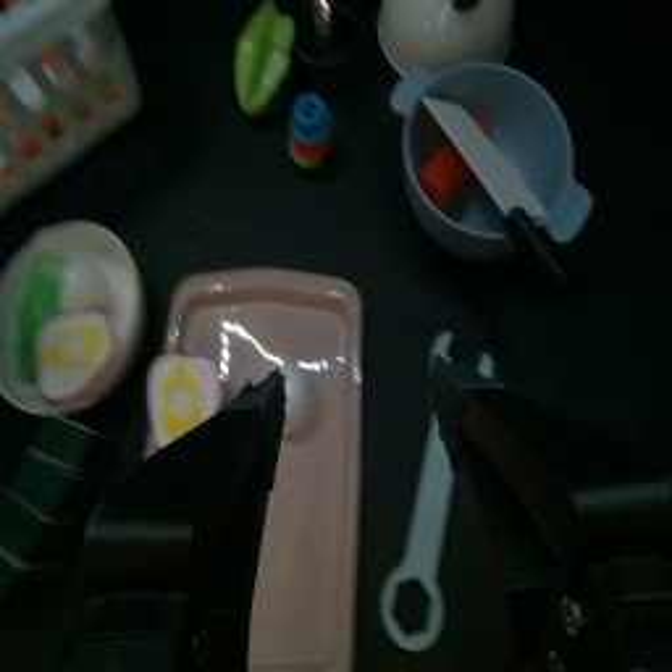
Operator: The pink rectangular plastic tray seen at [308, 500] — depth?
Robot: approx. 12.0 in
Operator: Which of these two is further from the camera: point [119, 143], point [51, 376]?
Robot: point [119, 143]
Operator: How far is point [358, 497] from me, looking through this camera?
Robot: approx. 11.8 in
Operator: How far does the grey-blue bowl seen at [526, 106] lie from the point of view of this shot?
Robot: approx. 13.5 in
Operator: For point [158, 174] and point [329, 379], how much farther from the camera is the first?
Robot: approx. 3.1 in
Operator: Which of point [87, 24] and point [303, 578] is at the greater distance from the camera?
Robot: point [87, 24]
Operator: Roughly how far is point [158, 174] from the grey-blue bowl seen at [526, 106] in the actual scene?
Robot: approx. 13.4 in
